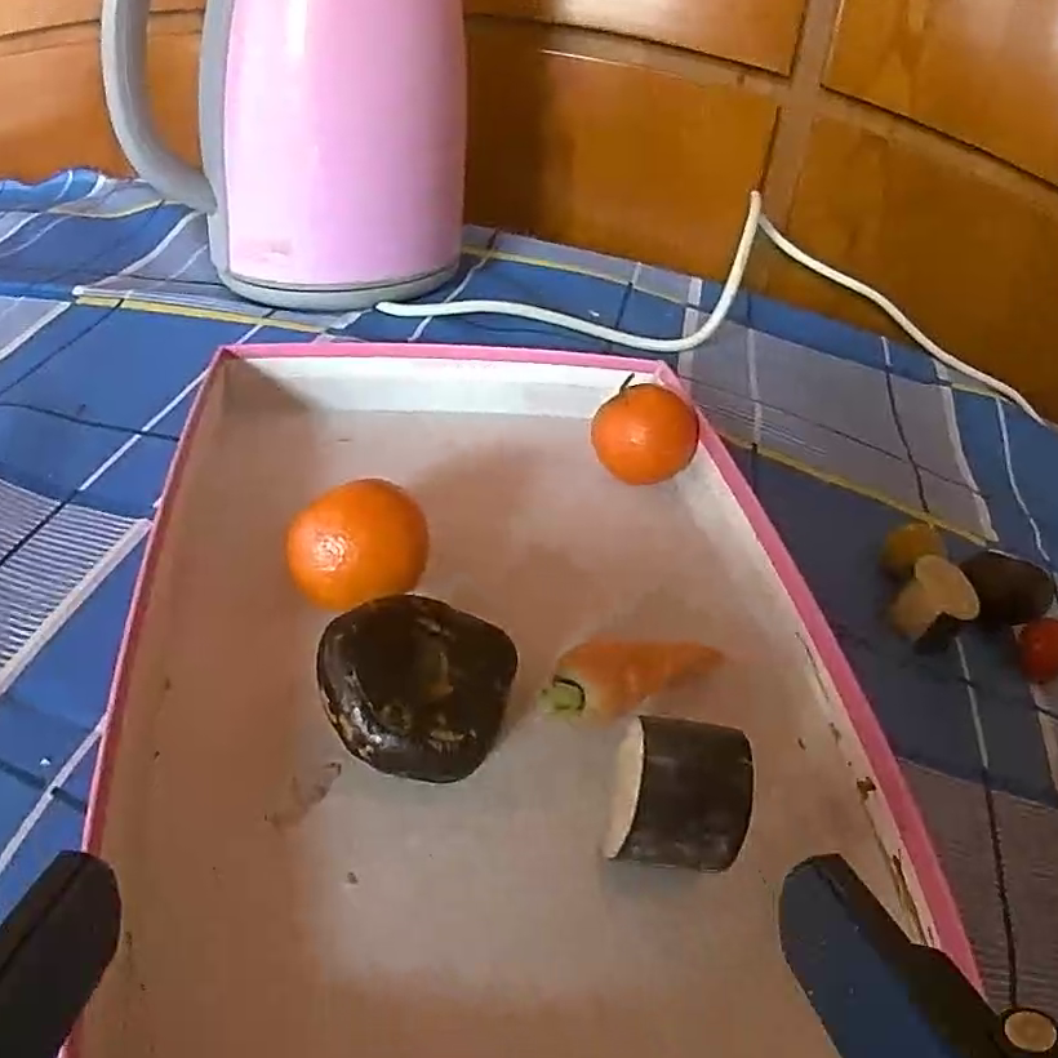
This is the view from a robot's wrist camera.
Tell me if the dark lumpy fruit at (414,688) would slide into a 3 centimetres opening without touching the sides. Nope
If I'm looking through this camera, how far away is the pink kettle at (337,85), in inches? 12.2 inches
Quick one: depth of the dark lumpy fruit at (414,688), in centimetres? 18.4 centimetres
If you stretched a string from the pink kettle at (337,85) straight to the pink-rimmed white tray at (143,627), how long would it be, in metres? 0.282 metres
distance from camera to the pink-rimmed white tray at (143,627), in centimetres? 19.4 centimetres
